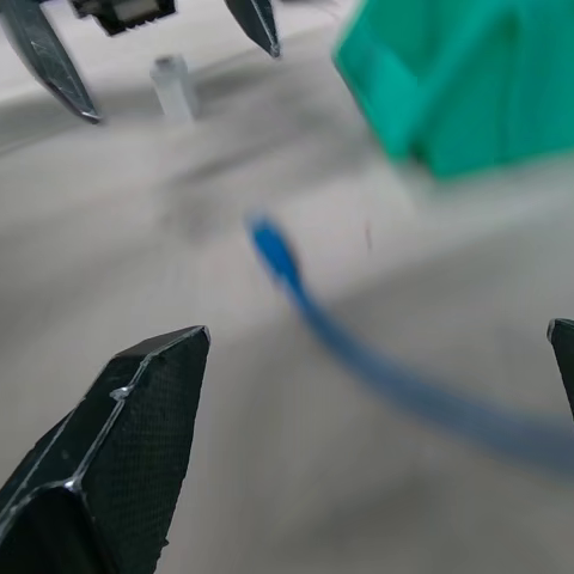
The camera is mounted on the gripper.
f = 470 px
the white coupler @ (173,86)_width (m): 0.02
